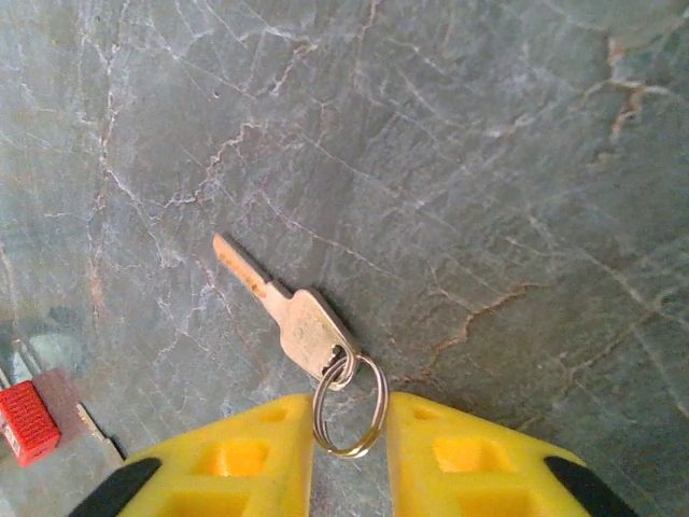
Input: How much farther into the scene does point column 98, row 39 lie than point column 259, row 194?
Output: Something like 22 millimeters.
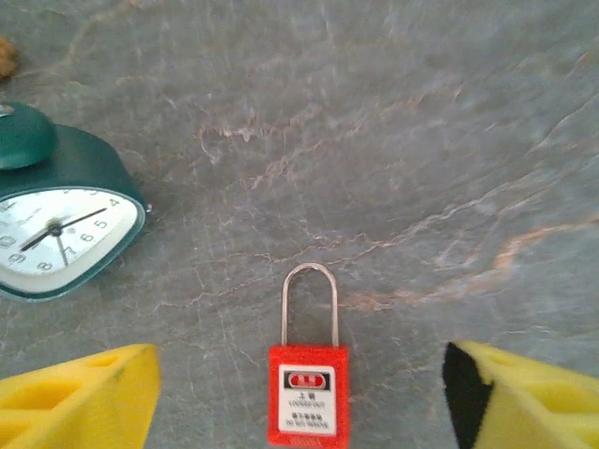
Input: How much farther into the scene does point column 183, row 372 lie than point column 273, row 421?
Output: Something like 34 millimeters.
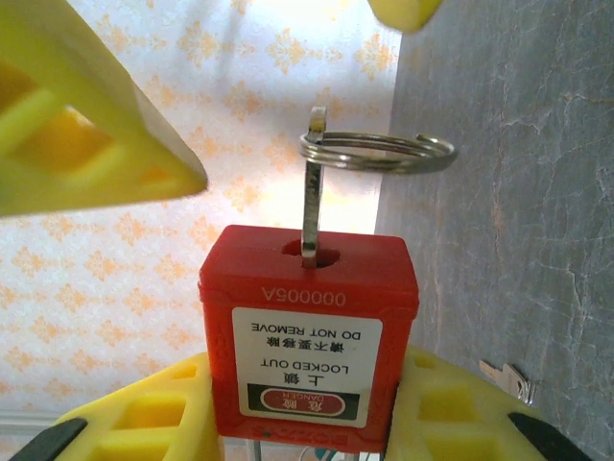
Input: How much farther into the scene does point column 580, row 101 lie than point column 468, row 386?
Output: Something like 112 millimeters.
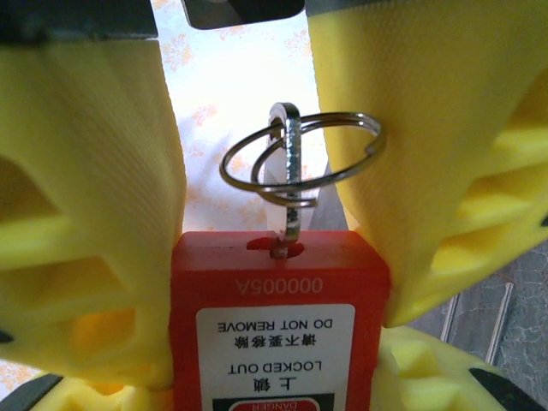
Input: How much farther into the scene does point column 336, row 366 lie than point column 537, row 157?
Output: Something like 26 millimeters.
